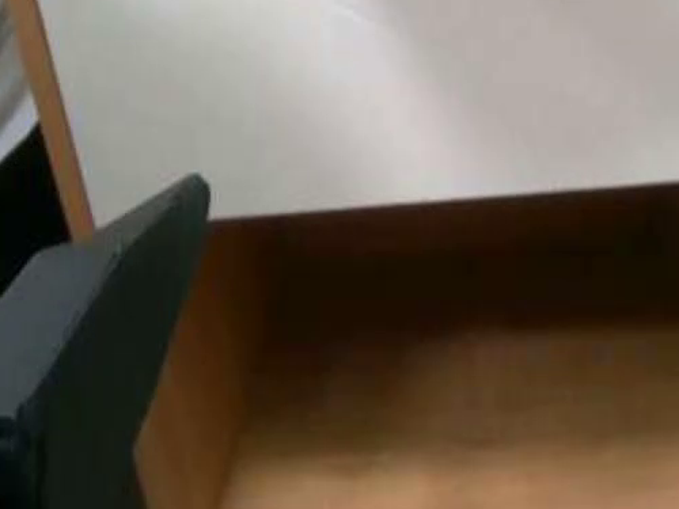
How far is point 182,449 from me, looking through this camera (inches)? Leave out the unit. 17.7
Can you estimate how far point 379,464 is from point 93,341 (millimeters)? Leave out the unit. 449
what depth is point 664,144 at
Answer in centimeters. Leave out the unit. 28.1
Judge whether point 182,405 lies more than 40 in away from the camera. Nope.
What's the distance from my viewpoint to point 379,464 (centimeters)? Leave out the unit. 52.0
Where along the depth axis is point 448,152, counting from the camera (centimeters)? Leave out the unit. 29.6
